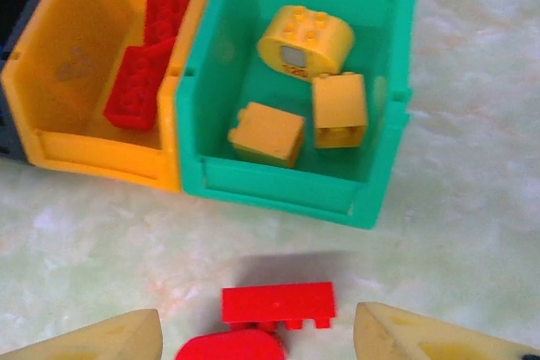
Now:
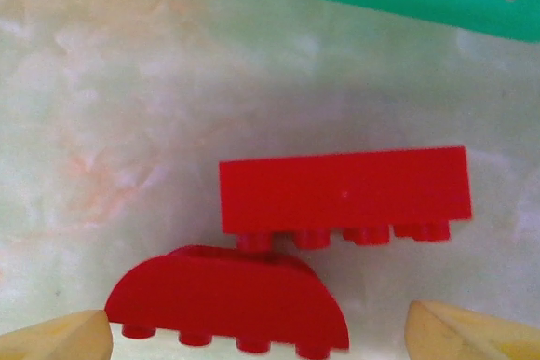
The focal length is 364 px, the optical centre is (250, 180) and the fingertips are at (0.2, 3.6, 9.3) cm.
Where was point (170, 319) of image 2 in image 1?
out of view
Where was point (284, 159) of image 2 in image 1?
[250, 288]
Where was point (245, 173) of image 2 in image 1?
[233, 294]
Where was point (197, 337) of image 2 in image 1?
out of view
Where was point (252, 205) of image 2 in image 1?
[236, 309]
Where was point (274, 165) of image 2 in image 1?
[245, 291]
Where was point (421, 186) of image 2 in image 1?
[312, 300]
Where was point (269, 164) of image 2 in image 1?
[243, 290]
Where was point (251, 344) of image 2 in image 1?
out of view
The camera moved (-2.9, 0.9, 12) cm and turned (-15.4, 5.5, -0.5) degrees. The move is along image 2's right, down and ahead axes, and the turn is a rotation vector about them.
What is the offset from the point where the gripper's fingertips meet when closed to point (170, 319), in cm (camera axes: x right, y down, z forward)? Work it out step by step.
Same point in image 1: out of view, so can't triangulate
Depth ~ 9.2 cm
Right of the camera = (x - centre x) * depth / focal length = (170 - 250) * 9.2 / 364 = -2.0 cm
Down from the camera = (y - centre y) * depth / focal length = (319 - 180) * 9.2 / 364 = 3.5 cm
Offset = (right, down, depth) - fingertips = (-2.0, 3.5, 9.2) - (0.2, 3.6, 9.3) = (-2.2, -0.1, -0.1) cm
If I closed now, would that point be between the fingertips? maybe
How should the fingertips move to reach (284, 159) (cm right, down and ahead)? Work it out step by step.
Same point in image 1: (250, 288)
Lens distortion: small
Corrected for the turn = (250, 288) rotated by (15.4, -5.5, 0.5) degrees = (215, 187)
Shift in x = 215 - 284 = -69 px
Pixels from centre = 215 - 250 = -35 px
Depth = (focal length * move right - pixels from centre * move ahead) / shift = (364 * (-2.9) - (-35) * 12) / (-69) = (-1055.6 - (-420)) / (-69) = -635.6 / (-69) = 9.2 cm
Right of the camera = (x - centre x) * depth / focal length = (284 - 250) * 9.2 / 364 = 0.9 cm
Down from the camera = (y - centre y) * depth / focal length = (159 - 180) * 9.2 / 364 = -0.5 cm
Offset = (right, down, depth) - fingertips = (0.9, -0.5, 9.2) - (0.2, 3.6, 9.3) = (0.7, -4.1, -0.1) cm
If I closed now, would that point be between the fingertips? no
